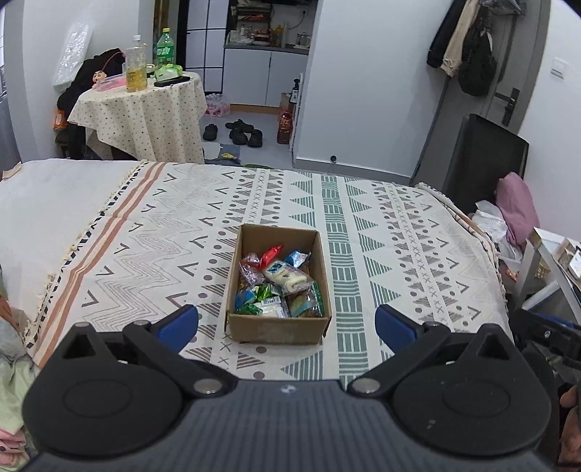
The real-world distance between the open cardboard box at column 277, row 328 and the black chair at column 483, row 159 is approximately 0.97m.
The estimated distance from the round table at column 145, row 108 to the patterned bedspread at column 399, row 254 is 0.97m.
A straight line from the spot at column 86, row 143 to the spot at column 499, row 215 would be 1.91m long.
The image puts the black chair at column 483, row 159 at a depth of 0.80m.
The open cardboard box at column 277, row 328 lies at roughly 0.39m from the camera.
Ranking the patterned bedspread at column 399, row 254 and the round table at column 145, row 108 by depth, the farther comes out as the round table.
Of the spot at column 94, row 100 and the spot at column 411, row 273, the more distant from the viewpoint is the spot at column 94, row 100.
